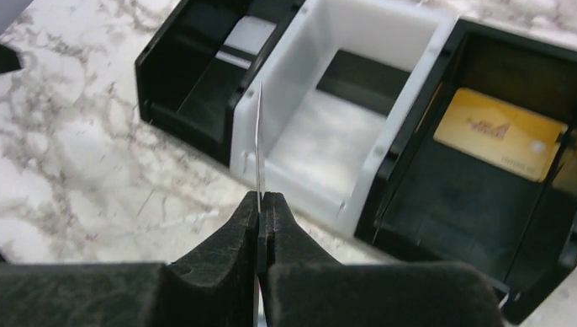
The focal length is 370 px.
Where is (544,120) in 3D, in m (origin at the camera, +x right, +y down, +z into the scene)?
(0.212, -0.036, 0.303)

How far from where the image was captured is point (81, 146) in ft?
1.364

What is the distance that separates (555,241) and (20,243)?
0.483 meters

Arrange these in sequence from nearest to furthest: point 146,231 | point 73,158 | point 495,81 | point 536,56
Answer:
point 536,56 < point 495,81 < point 146,231 < point 73,158

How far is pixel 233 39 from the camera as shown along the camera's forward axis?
0.413 metres

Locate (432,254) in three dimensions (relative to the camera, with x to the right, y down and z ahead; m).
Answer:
(0.099, 0.062, 0.253)

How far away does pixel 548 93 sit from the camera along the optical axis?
11.07 inches

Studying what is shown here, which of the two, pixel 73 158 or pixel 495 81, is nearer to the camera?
pixel 495 81

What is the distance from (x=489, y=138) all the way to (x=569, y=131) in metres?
0.059

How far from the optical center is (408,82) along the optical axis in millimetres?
264

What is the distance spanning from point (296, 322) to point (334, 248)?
11.40 inches

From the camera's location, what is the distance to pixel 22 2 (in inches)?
21.80

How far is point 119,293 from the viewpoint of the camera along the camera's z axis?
32mm

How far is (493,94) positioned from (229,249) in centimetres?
30.6

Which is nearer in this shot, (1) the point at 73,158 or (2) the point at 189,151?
(2) the point at 189,151

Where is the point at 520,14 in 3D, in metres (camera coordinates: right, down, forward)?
(0.222, -0.142, 0.347)

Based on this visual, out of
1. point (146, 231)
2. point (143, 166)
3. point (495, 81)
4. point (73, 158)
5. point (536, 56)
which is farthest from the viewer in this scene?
point (73, 158)

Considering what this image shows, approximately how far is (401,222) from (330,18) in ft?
0.635

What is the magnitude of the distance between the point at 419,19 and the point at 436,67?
0.046 metres

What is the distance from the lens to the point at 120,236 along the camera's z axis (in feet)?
1.192

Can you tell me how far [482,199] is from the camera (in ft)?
0.972

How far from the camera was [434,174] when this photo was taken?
1.020ft
